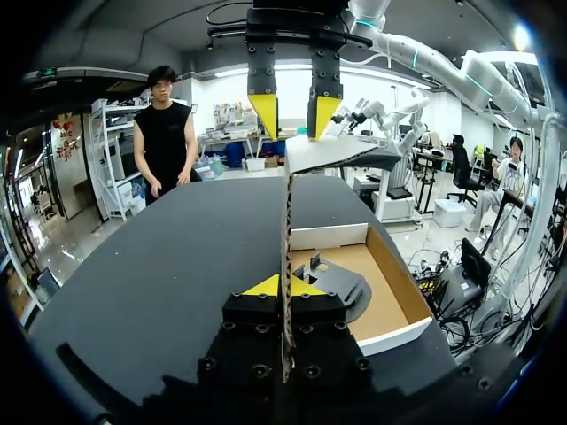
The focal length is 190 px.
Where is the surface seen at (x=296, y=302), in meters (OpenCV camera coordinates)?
(0.005, 0.044, 0.079)

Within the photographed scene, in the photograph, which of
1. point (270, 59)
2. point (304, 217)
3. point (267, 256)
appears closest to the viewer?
point (270, 59)

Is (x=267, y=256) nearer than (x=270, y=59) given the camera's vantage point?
No

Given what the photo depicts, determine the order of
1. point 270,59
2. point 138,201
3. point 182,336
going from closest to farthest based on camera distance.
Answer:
point 270,59 < point 182,336 < point 138,201

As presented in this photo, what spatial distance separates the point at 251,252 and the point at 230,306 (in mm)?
230

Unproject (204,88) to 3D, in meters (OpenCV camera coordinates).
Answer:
(-2.251, -3.319, 4.093)

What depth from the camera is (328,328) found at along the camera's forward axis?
6.7 cm

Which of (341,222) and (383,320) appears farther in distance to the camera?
(341,222)

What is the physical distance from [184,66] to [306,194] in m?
5.40

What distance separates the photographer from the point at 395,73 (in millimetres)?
3406

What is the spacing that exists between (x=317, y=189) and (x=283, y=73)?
4722 millimetres

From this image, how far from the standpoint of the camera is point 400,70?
129.99 inches

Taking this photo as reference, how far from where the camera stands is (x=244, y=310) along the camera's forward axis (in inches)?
2.80

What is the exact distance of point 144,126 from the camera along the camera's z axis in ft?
3.03

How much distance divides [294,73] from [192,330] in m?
5.14

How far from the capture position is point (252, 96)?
0.12 meters

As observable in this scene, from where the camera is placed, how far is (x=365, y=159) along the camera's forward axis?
1.24m

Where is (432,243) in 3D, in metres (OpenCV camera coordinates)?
(1.443, 0.352, 1.385)

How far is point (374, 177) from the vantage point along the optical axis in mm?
2092

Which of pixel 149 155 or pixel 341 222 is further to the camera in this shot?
pixel 149 155

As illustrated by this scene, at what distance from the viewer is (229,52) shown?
131.18 inches

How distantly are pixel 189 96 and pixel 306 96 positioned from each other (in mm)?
3020

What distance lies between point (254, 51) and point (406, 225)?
6.992 ft
